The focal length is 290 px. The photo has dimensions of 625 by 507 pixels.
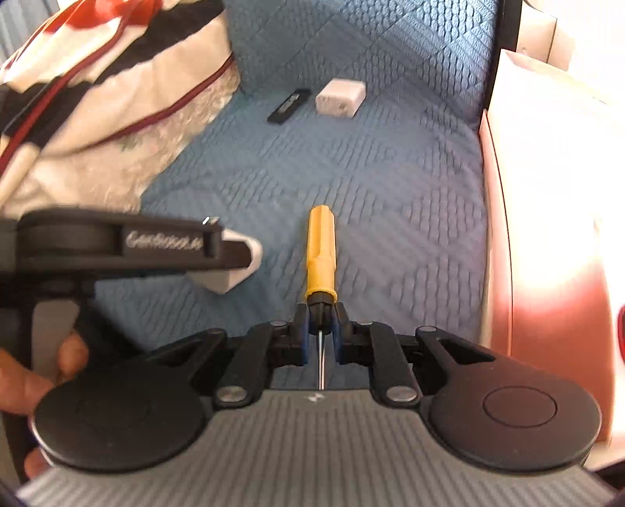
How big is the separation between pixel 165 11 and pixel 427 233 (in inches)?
16.80

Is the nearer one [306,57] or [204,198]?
[204,198]

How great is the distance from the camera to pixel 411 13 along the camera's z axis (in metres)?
0.245

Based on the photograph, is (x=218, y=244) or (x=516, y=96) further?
(x=516, y=96)

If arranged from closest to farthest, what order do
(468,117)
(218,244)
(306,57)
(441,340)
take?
(441,340) → (218,244) → (468,117) → (306,57)

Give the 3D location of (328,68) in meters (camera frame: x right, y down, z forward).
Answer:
(0.015, -0.230, 0.346)

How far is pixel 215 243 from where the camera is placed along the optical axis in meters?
0.114

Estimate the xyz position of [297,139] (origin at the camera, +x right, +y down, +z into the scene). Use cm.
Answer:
(-2.3, -11.3, 32.3)

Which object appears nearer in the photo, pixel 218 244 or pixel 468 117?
pixel 218 244

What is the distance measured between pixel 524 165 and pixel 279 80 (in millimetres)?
345

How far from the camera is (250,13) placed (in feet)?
0.985

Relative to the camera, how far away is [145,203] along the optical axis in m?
0.289

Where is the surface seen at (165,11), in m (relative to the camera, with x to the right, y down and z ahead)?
(-0.206, -0.308, 0.261)

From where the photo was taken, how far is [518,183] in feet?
0.585

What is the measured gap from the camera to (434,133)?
0.304 meters

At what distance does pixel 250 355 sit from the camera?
0.072 m

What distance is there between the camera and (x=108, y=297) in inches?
8.77

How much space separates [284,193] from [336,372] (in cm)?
17.0

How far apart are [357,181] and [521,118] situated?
0.538 feet

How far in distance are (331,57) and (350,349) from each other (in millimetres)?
366

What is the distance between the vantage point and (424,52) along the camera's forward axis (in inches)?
10.99

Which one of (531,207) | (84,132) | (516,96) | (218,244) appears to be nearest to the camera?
(218,244)

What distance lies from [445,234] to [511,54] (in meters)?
0.214
